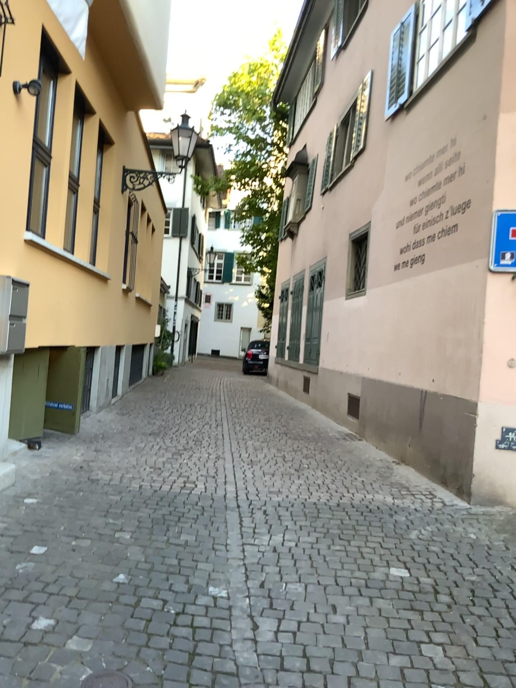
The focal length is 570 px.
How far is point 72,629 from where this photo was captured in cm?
249

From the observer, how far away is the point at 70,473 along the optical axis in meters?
4.97

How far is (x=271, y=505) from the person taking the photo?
4.59 m

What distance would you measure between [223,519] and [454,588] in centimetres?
166

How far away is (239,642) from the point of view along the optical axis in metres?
2.59

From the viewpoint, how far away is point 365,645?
8.73 ft

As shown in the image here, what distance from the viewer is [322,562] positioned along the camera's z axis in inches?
141

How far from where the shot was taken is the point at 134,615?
2701 mm

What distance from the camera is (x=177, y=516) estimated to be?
4.16 meters

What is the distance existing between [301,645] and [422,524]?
2.09 metres

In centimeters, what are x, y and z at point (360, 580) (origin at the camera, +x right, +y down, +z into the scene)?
(60, 142, 332)

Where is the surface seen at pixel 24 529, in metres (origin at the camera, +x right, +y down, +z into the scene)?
(-1.46, 1.21, 3.58)

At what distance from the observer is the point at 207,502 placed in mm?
4516

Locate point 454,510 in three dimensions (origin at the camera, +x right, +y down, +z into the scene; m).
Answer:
(1.66, 1.46, 4.79)
